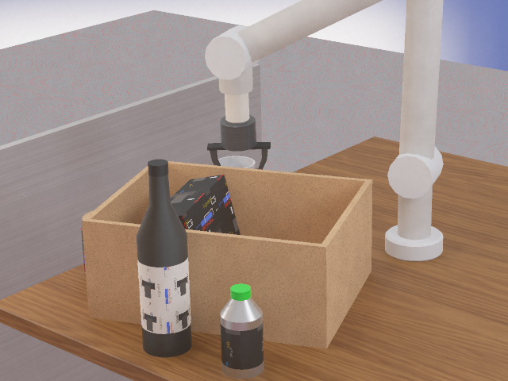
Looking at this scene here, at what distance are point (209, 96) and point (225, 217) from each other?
0.86 meters

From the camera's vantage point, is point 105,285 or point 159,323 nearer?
point 159,323

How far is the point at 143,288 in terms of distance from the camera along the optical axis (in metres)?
1.86

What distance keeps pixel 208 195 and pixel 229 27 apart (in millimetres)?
5907

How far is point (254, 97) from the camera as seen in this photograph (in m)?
3.06

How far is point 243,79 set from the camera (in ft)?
7.24

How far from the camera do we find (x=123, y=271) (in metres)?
1.97

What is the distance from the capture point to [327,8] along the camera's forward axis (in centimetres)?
210.0

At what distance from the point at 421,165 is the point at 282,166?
3.26 metres

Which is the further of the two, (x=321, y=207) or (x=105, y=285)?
(x=321, y=207)

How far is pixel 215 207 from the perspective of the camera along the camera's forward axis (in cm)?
207.8

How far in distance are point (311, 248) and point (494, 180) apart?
2.764ft

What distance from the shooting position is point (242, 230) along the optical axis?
2204mm

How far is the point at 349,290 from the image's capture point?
201.3cm

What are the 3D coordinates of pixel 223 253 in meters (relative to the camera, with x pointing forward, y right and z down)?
(1.896, -0.047, 0.097)

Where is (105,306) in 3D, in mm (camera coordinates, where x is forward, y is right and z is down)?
(2000, -240, 188)

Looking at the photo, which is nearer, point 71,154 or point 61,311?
point 61,311
